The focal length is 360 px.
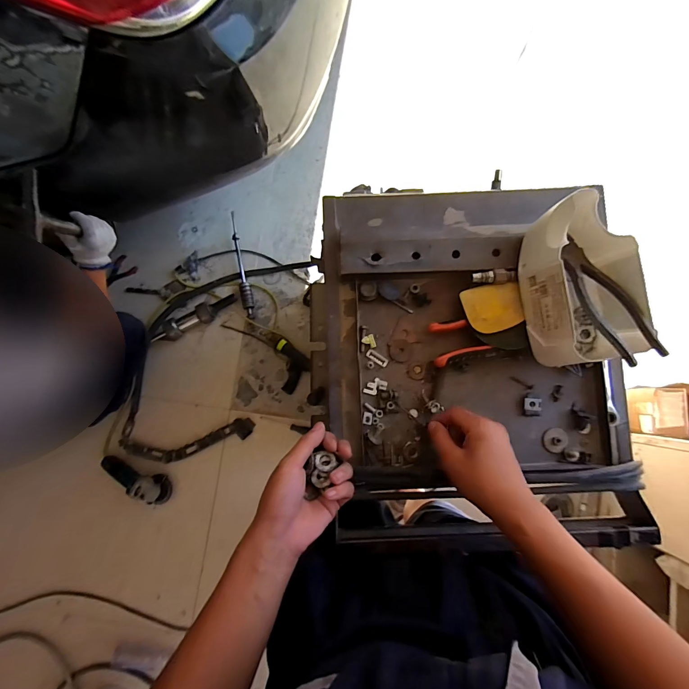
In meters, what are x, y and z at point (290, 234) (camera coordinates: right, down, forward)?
(-0.219, -0.440, 1.446)

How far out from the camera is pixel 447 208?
0.49 metres

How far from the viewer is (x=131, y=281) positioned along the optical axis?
4.594ft

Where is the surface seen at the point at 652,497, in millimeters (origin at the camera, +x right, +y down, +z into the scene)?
(959, 479, 1084)

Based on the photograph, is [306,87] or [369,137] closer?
[306,87]

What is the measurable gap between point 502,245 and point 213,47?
0.77 metres

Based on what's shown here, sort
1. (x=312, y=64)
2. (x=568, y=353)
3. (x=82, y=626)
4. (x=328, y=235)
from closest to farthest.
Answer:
(x=568, y=353) < (x=328, y=235) < (x=312, y=64) < (x=82, y=626)

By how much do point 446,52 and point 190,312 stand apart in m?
1.69

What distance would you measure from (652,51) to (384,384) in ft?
6.98

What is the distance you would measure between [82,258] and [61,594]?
1.25 meters

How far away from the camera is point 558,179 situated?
2.02 metres

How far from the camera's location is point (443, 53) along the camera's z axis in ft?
5.59

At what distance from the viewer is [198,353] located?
1367mm

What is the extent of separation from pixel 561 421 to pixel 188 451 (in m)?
1.25

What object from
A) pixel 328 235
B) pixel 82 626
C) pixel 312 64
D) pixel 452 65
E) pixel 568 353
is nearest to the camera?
pixel 568 353

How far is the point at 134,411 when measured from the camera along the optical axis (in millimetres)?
1319

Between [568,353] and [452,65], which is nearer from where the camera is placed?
[568,353]

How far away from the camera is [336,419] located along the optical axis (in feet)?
1.48

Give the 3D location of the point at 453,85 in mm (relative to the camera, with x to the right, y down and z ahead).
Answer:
(506, -1199, 1665)

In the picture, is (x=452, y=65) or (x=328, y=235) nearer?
(x=328, y=235)

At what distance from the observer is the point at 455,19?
1.69 meters

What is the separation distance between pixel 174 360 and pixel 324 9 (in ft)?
4.03

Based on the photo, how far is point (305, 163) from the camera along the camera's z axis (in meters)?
1.49
